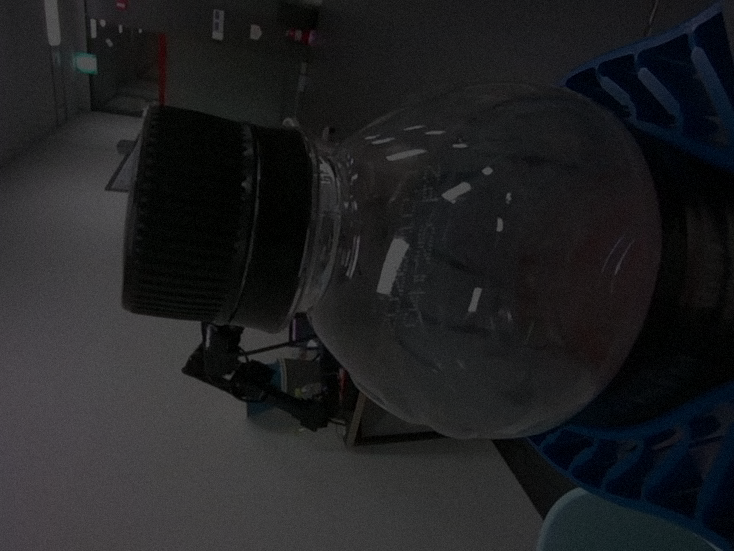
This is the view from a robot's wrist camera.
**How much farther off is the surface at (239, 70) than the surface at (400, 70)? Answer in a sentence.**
The extra depth of the surface at (239, 70) over the surface at (400, 70) is 2.78 metres.

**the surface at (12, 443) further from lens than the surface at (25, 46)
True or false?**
false

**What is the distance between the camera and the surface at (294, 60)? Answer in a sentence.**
The surface at (294, 60) has a depth from the camera of 5.94 metres.

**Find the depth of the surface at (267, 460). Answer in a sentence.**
The surface at (267, 460) lies at roughly 1.61 metres from the camera.

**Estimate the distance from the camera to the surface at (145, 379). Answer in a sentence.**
In this image, the depth of the surface at (145, 379) is roughly 1.83 metres.

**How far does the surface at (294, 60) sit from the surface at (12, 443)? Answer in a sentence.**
As the crow flies, the surface at (12, 443) to the surface at (294, 60) is 5.65 metres.

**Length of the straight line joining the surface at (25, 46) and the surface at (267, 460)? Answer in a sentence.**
The estimated distance from the surface at (267, 460) to the surface at (25, 46) is 4.70 metres.

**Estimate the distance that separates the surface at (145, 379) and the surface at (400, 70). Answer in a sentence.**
The real-world distance between the surface at (145, 379) and the surface at (400, 70) is approximately 2.51 metres.

